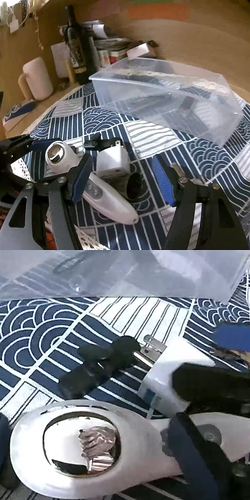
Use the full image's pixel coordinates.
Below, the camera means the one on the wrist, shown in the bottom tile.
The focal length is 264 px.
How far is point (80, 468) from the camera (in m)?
0.089
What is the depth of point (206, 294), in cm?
25.6
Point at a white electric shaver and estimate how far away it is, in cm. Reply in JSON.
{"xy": [90, 453], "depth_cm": 9.2}
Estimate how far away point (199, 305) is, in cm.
25.2
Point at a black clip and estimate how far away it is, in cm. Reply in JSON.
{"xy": [98, 363], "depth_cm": 15.8}
